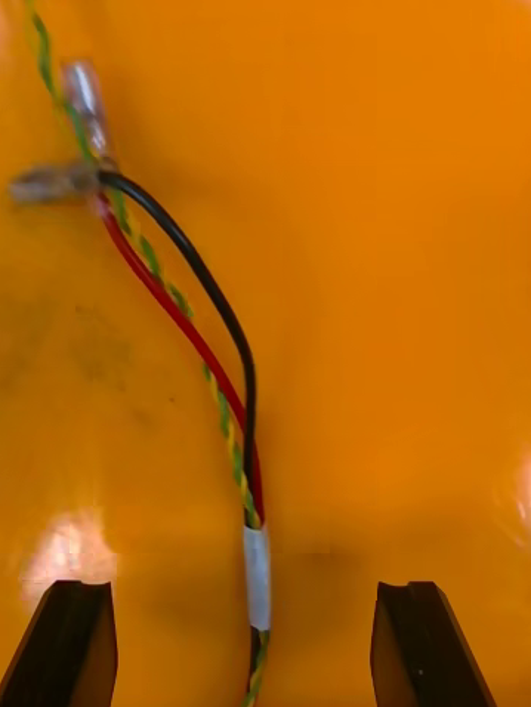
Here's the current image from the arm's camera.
What distance is the spot at pixel column 139, row 51 from the camera at?
8.5cm
What distance is the spot at pixel column 37, row 533 from the camera at?
11.6cm
What distance is the spot at pixel column 237, row 641 from the camera at?
12.6cm
